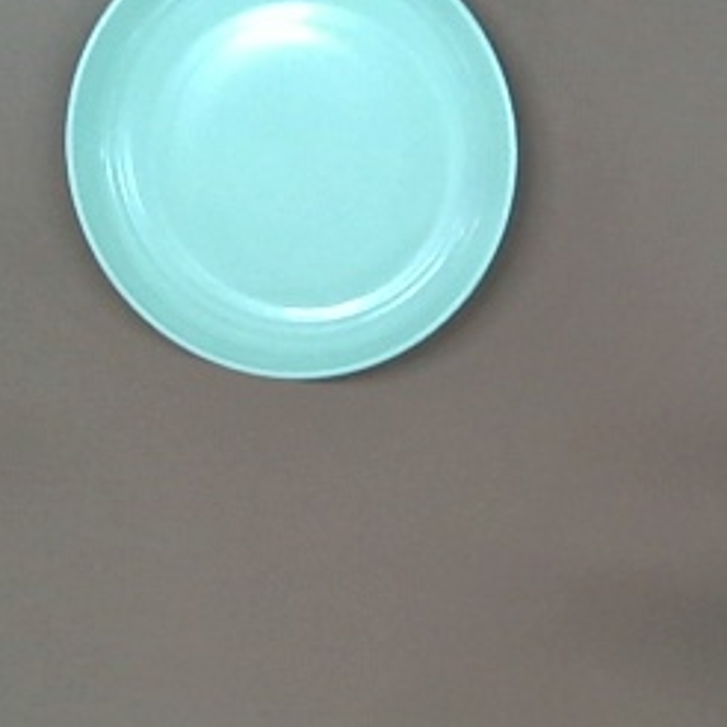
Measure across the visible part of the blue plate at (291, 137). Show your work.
True span: about 19.7 cm
Edges: (69, 147), (515, 147)
Apparent span = 515 - 69 = 446 px
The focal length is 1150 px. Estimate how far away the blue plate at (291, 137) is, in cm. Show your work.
Depth = focal length * true span / apparent span = 1150 * 19.7 / 446 = 50.8 cm
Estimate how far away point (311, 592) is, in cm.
58.1
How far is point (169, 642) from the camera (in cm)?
59.2
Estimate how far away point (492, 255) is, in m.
0.509
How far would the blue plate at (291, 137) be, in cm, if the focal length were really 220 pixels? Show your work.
Depth = focal length * true span / apparent span = 220 * 19.7 / 446 = 9.7 cm
